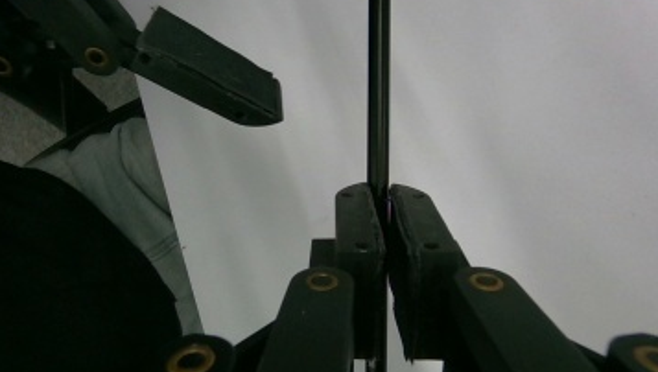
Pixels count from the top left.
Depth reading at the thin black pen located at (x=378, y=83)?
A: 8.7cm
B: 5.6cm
A: 8.7cm
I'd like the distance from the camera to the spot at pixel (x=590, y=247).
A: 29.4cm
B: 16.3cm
B: 16.3cm
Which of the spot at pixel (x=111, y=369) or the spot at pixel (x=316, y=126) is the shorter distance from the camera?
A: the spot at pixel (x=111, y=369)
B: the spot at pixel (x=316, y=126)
B: the spot at pixel (x=316, y=126)
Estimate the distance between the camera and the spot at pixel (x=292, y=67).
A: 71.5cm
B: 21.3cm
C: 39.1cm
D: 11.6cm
B: 21.3cm
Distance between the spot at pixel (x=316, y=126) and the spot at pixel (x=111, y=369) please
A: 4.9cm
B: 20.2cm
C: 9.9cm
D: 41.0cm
B: 20.2cm
